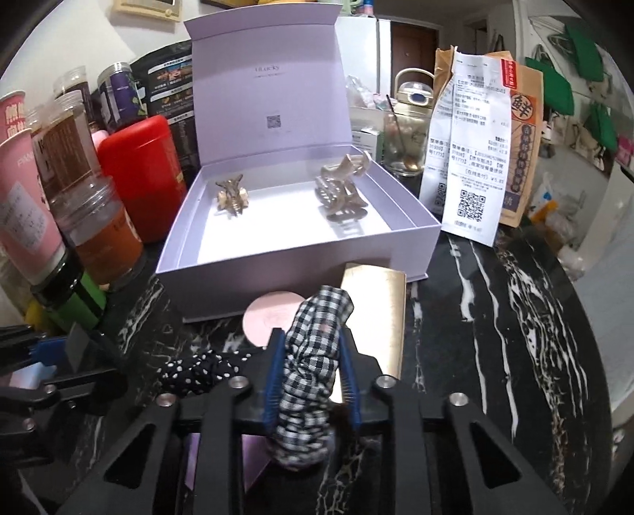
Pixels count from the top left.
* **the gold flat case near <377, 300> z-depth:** 150 millimeters
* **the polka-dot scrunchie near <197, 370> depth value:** 116 millimeters
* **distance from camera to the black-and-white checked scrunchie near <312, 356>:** 105 millimeters
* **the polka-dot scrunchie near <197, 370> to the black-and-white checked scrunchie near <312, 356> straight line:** 66 millimeters
